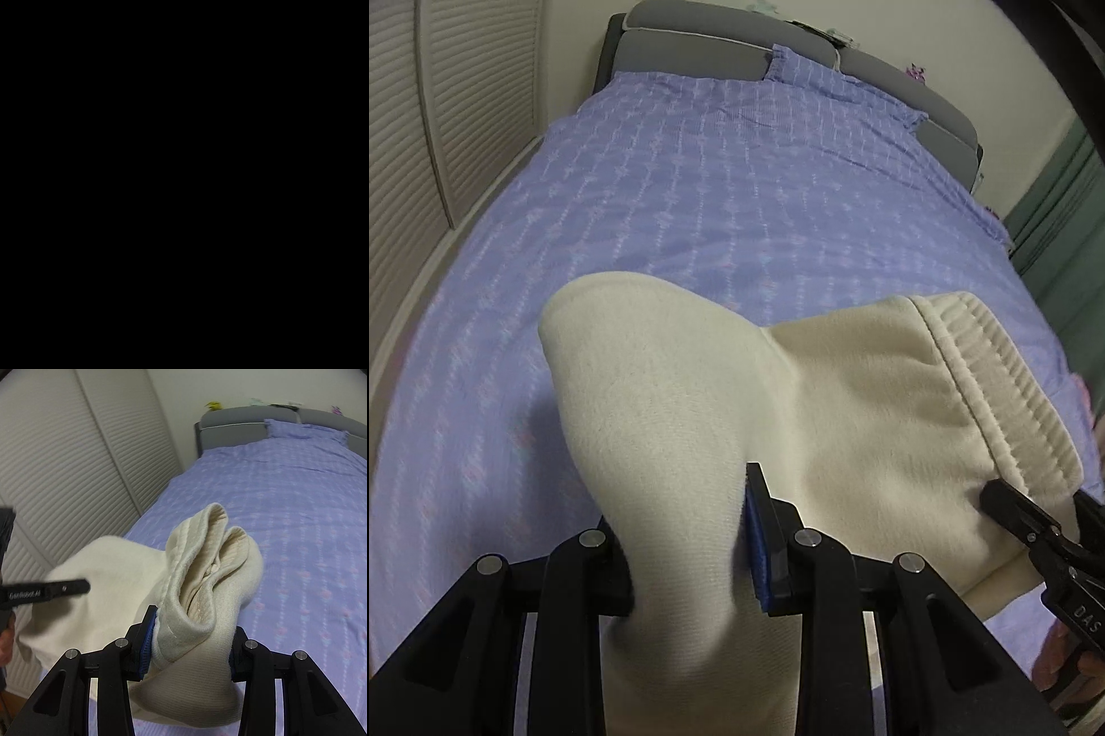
When the lavender patterned bed located at [733, 199] and the spot at pixel [618, 613] are compared by camera distance, the farther is the lavender patterned bed located at [733, 199].
Looking at the spot at pixel [631, 93] and the spot at pixel [745, 683], the camera sits closer to the spot at pixel [745, 683].
From the lens, the spot at pixel [749, 598] is about 8.1 centimeters away.
The camera sees the spot at pixel [658, 611] at a depth of 6.9 centimeters.
Seen from the camera, the spot at pixel [768, 304] lies at a depth of 40.0 centimeters.
The estimated depth of the spot at pixel [600, 451] from the camera is 8.8 centimeters.
